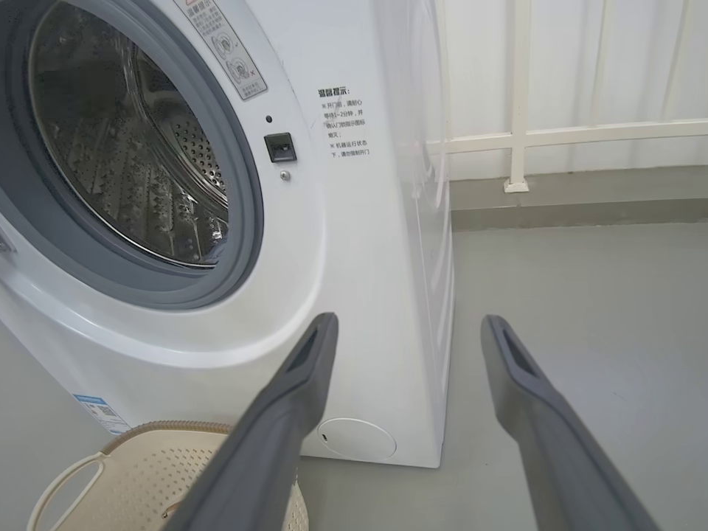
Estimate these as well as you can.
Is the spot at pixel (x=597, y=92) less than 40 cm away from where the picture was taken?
no
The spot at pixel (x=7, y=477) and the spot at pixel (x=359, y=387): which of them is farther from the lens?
the spot at pixel (x=7, y=477)
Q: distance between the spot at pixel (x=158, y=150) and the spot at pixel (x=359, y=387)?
54.0 cm
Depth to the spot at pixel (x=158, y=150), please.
65.7 cm
